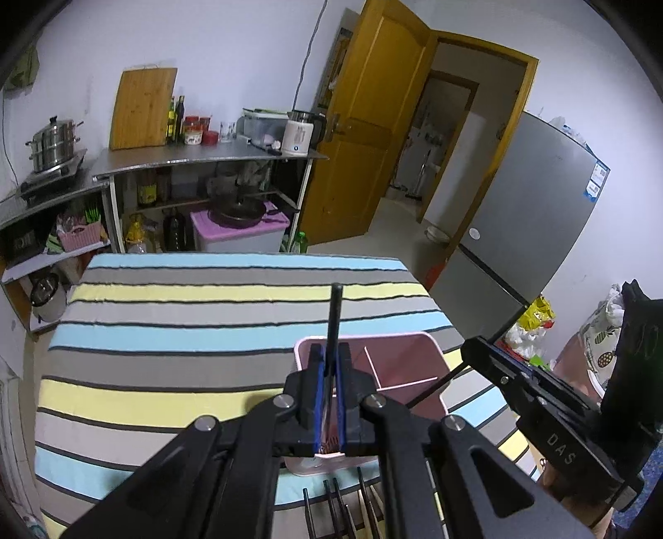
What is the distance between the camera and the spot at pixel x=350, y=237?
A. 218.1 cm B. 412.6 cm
A
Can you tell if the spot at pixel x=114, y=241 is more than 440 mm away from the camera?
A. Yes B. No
A
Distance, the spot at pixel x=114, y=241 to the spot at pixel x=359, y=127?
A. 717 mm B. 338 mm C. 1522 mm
C
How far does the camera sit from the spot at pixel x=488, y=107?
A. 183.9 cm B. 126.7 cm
A
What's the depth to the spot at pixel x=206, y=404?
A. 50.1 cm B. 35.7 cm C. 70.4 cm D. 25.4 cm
D
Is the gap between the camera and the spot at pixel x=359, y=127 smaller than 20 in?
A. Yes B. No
B
